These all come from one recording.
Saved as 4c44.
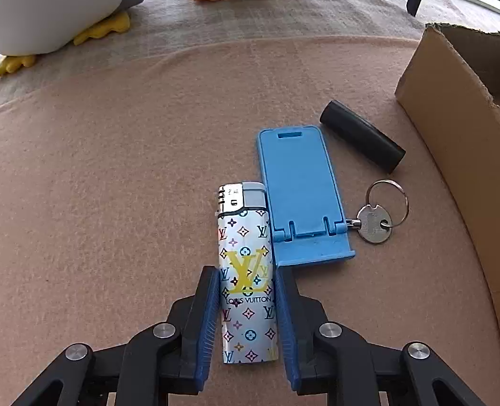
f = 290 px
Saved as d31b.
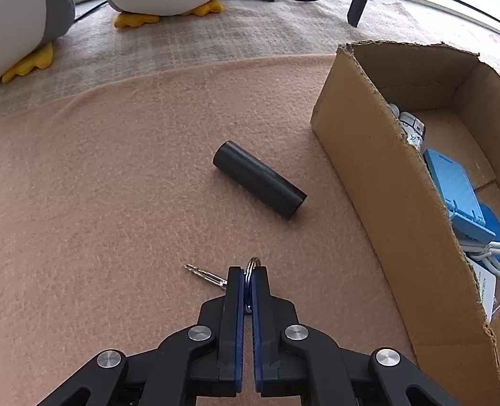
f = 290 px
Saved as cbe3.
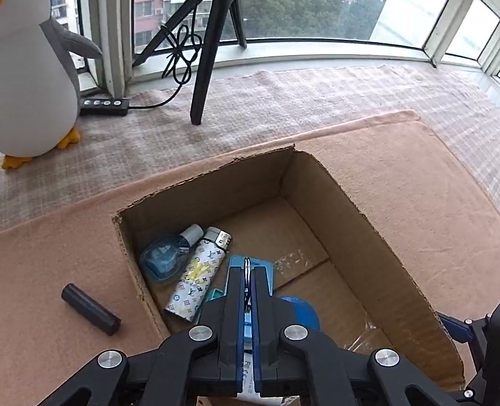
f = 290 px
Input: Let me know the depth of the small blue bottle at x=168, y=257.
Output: roughly 22.3 centimetres
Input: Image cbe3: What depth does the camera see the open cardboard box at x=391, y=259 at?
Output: roughly 20.7 centimetres
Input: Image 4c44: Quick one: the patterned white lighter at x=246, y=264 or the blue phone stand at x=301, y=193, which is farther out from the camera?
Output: the blue phone stand
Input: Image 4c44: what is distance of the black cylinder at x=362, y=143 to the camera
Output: roughly 14.9 centimetres
